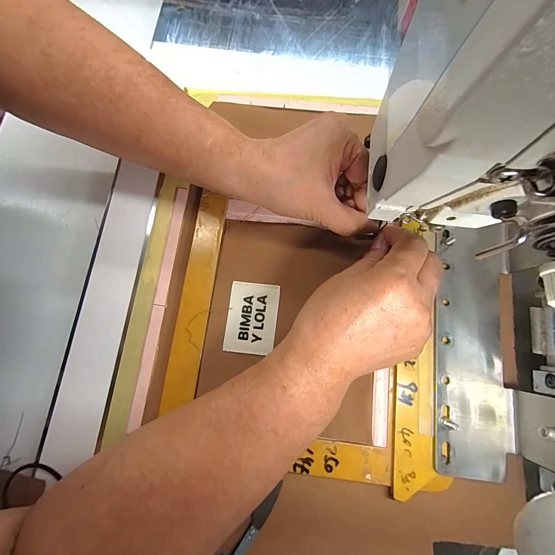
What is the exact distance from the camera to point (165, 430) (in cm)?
18.1

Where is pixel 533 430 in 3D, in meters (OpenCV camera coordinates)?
(0.174, 0.104, 0.196)

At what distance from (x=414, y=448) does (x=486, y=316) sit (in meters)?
0.116

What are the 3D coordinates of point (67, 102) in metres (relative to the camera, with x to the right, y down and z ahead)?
(-0.146, -0.122, 0.200)

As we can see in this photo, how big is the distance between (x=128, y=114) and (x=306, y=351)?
0.667ft

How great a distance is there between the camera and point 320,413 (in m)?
0.182

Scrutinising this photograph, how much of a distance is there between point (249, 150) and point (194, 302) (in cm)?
12.7

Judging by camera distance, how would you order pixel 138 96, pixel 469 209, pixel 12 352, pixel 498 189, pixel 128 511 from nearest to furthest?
pixel 498 189 → pixel 469 209 → pixel 128 511 → pixel 138 96 → pixel 12 352

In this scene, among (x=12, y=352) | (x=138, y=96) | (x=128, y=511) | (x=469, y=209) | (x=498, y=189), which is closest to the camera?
(x=498, y=189)

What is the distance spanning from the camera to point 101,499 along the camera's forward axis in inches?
6.33

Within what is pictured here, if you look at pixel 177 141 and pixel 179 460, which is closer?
pixel 179 460

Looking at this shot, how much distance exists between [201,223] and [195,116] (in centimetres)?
8.4

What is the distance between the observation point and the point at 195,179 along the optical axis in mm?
226

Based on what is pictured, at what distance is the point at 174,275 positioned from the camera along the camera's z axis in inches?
9.91

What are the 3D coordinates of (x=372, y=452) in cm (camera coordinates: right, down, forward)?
(7.1, 13.2, 21.6)

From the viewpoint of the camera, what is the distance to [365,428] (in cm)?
22.0

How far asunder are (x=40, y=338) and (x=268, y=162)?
254mm

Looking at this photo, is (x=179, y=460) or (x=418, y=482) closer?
(x=179, y=460)

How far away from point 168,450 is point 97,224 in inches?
8.87

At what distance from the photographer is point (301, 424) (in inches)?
6.94

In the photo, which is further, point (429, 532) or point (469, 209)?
point (429, 532)

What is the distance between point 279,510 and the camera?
213mm

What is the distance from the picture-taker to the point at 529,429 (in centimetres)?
19.7
